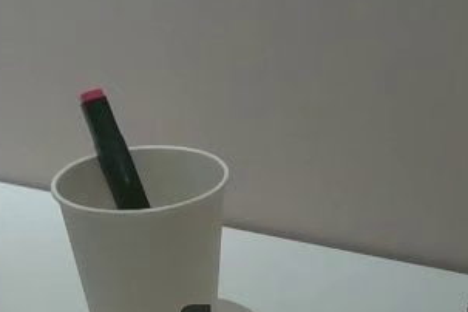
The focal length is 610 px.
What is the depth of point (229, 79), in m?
0.465
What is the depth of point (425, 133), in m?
0.425
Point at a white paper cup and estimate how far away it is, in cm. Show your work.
Position in the image: (149, 263)
Opposite edges: (80, 275), (220, 232)
Size in pixels = √((220 - 80)² + (275 - 232)²) = 146 px
True size ≈ 7.1 cm
Depth = focal length · true size / size in pixels = 610 · 7.1 / 146 = 29.7 cm
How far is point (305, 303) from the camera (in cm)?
41.2
